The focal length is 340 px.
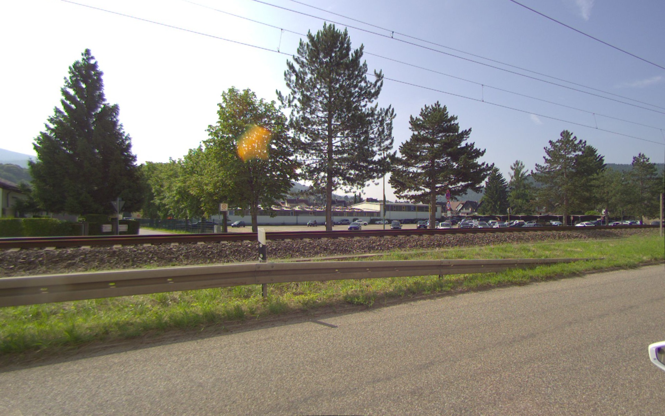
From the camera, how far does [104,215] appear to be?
77.2 ft

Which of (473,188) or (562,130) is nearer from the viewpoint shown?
(473,188)

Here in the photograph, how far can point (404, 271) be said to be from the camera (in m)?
6.76

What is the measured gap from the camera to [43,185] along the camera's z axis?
78.3ft

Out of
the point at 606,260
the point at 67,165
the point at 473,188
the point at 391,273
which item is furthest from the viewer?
the point at 473,188

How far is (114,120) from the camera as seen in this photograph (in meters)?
26.7

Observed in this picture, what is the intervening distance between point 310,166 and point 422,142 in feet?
47.3

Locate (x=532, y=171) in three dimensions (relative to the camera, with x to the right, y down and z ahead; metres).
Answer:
(27.73, -5.20, 47.78)

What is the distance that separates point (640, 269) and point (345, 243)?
8472 mm

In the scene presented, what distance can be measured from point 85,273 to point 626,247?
17.4 meters

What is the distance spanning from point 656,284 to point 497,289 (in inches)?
155

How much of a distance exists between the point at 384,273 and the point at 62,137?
1117 inches

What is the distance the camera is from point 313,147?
2546cm

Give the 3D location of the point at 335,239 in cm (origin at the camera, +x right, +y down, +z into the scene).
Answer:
(0, 89, 1087)

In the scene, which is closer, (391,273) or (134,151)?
(391,273)

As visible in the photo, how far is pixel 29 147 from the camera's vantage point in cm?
2428

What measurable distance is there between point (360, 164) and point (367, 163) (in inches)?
65.6

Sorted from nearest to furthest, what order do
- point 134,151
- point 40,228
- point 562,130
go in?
point 40,228, point 134,151, point 562,130

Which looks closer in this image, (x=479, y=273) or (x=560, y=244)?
(x=479, y=273)

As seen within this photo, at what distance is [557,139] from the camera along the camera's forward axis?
46.9m

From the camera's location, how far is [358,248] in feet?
34.4

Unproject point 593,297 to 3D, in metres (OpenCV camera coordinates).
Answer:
(4.84, 1.57, 6.39)

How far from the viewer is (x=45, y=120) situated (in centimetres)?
2464
